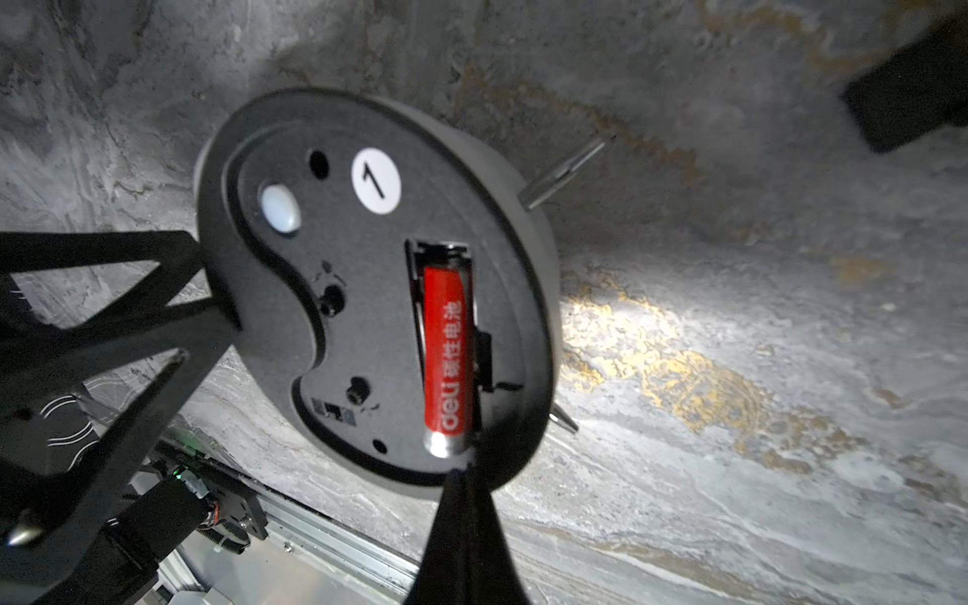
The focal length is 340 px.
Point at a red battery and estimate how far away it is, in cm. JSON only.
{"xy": [448, 358], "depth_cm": 8.2}
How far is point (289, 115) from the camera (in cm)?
7.4
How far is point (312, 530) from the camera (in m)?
0.317
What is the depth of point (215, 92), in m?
0.152
